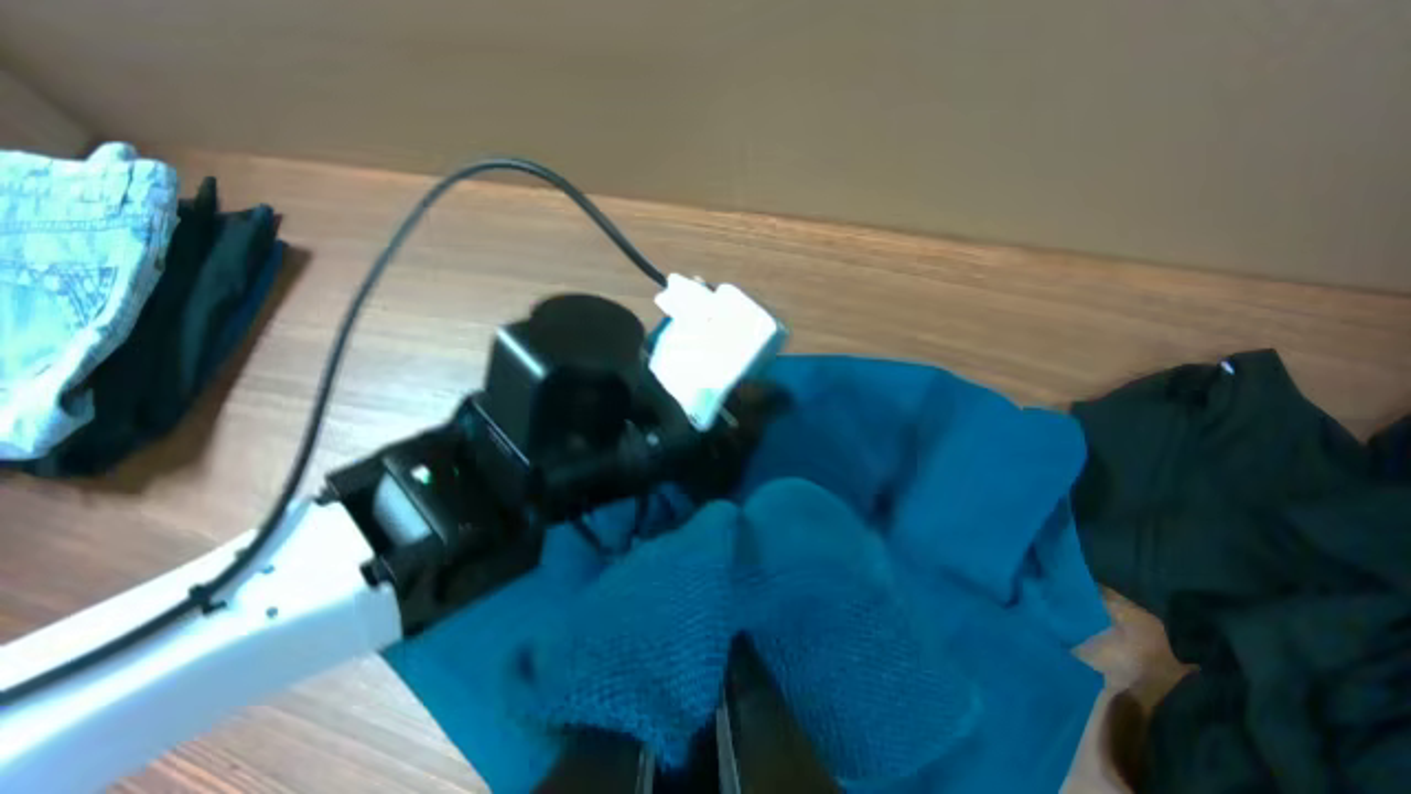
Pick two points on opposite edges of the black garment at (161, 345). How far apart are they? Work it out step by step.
Physical span ≈ 26.1 cm
Edge pixels: (81, 476), (243, 213)
Apparent span = sqrt((243 - 81)^2 + (476 - 213)^2) = 309 px
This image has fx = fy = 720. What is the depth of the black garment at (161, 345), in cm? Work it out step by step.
Distance = focal length * physical span / apparent span = 720 * 26.1 / 309 = 60.8 cm
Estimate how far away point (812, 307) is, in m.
0.540
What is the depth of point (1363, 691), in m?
0.331
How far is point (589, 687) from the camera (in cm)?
7.4
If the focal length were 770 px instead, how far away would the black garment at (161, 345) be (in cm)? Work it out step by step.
Distance = focal length * physical span / apparent span = 770 * 26.1 / 309 = 65.0 cm
